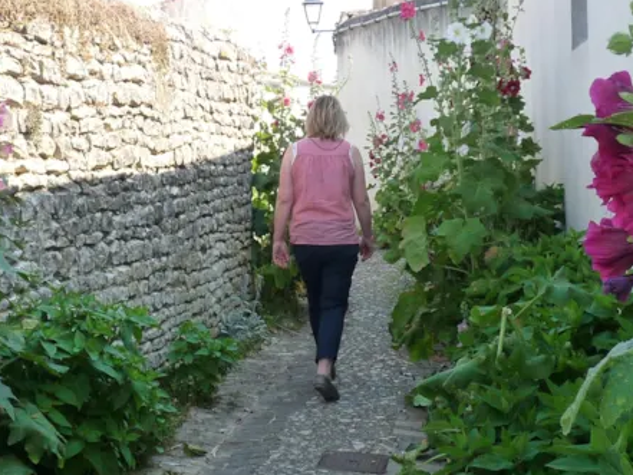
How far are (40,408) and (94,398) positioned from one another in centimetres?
32

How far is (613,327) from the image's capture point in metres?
3.77

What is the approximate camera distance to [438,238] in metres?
5.94

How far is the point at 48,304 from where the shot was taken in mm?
4678

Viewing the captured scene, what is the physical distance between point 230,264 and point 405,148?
5.10 m

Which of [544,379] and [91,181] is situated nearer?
[544,379]

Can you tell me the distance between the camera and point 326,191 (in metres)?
6.37

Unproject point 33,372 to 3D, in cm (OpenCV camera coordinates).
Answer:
(-114, 54, 430)

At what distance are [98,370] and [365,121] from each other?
13.9 m

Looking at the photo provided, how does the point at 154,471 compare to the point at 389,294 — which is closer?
the point at 154,471

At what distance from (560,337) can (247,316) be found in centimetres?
534

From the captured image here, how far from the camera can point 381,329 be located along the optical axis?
8.40m

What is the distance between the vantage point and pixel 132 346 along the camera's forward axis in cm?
477

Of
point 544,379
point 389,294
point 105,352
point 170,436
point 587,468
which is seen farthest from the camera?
point 389,294

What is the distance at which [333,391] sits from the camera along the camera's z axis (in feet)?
20.4

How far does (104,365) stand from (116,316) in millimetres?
517

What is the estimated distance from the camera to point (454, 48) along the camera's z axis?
20.5 feet

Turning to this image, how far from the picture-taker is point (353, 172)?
6452mm

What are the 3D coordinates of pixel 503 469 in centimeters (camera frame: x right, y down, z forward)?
(52, 65, 301)

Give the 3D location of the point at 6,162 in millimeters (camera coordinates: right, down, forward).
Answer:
(-1419, -341, 4890)

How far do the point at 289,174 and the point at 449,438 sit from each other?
336cm

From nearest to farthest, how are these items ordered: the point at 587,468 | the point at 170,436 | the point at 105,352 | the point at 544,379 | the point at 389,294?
1. the point at 587,468
2. the point at 544,379
3. the point at 105,352
4. the point at 170,436
5. the point at 389,294
